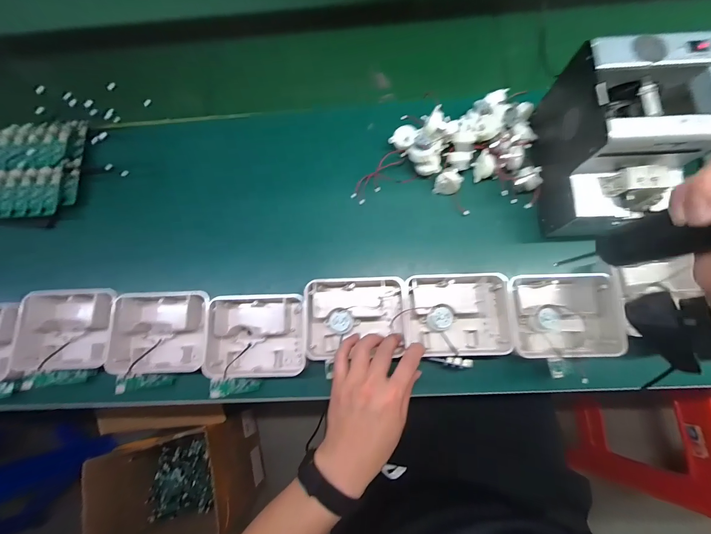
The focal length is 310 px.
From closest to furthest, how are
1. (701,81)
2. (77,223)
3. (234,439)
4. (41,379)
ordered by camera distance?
(701,81) < (41,379) < (77,223) < (234,439)

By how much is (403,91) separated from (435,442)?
0.556m

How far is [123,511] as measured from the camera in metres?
0.839

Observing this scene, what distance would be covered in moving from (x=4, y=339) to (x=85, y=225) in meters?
0.191

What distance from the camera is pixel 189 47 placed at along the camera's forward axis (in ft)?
1.677

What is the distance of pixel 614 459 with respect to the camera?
0.844 m

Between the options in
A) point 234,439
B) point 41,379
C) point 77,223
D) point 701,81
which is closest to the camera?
point 701,81

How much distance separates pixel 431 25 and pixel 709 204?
53.1 centimetres

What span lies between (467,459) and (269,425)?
2.799ft

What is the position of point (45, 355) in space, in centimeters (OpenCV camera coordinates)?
(-43.1, 12.2, 42.9)

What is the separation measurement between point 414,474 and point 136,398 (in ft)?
1.318

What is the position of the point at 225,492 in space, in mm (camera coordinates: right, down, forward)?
(-331, 576, 788)

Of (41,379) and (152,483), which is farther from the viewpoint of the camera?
(152,483)

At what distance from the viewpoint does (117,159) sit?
481 mm

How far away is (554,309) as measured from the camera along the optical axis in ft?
1.233

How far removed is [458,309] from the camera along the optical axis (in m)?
0.420

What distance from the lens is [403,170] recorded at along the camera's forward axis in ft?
1.534

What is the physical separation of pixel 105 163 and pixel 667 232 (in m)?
0.682

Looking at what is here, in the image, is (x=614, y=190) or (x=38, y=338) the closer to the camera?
(x=614, y=190)

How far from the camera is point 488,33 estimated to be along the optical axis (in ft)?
1.689

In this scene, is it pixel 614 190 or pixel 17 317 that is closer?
pixel 614 190

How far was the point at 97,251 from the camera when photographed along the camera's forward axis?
544 millimetres

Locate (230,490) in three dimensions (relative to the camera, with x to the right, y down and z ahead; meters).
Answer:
(-0.329, 0.589, 0.813)
